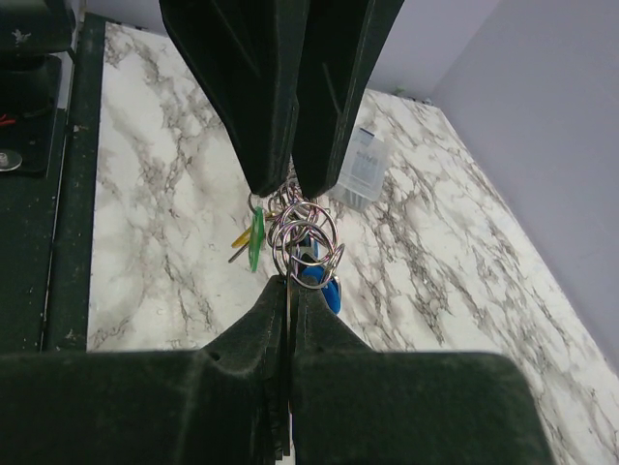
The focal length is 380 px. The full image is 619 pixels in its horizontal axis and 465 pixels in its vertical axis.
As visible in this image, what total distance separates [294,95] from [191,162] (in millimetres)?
383

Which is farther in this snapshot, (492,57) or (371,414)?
(492,57)

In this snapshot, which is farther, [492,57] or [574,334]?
[492,57]

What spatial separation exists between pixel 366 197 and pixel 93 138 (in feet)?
1.121

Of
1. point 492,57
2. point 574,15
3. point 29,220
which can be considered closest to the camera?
point 29,220

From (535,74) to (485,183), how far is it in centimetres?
22.2

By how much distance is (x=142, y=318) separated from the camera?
0.336 meters

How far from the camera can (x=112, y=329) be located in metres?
0.320

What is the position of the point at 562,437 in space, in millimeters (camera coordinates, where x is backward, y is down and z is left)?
(-455, 245, -304)

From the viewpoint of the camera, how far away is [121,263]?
0.357 metres

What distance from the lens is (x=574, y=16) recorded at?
65.6 centimetres

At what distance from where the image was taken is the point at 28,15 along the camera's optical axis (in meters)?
0.321

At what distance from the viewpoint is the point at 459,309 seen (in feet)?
1.685

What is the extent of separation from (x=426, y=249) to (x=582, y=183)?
0.322m

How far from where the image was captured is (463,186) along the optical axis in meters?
0.723

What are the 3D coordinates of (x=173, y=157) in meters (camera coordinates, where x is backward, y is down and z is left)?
(-0.464, -0.095, 0.170)

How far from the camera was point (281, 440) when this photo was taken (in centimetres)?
7.5
